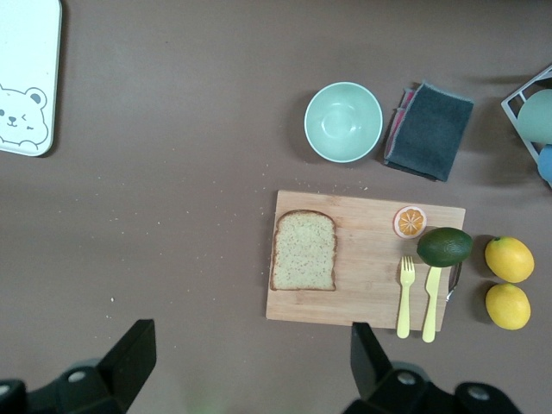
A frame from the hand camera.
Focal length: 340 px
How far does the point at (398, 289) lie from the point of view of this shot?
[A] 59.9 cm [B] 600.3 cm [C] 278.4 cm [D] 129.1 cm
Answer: [A]
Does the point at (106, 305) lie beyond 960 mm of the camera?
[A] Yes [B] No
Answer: [B]
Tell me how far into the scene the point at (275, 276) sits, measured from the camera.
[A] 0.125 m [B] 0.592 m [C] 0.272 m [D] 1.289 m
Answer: [B]
